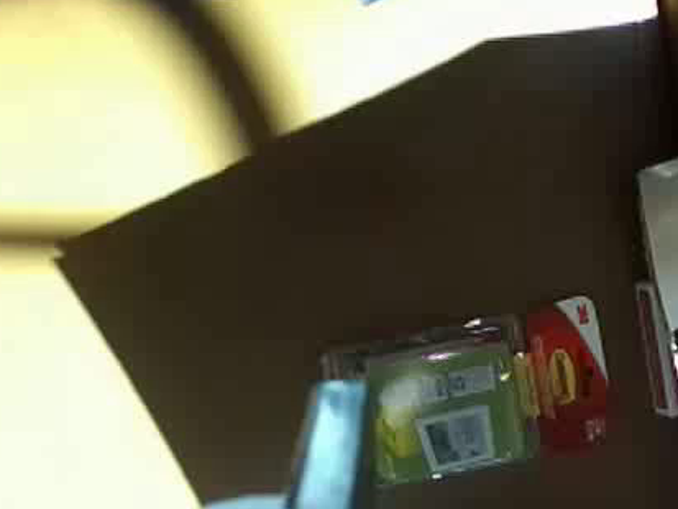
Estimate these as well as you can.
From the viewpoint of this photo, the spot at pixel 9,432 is 0.816 metres away.
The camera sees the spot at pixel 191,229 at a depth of 0.779 metres.
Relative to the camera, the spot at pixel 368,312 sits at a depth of 0.771 metres.
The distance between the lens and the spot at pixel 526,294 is 0.757 metres.
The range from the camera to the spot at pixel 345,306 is 0.772 metres.
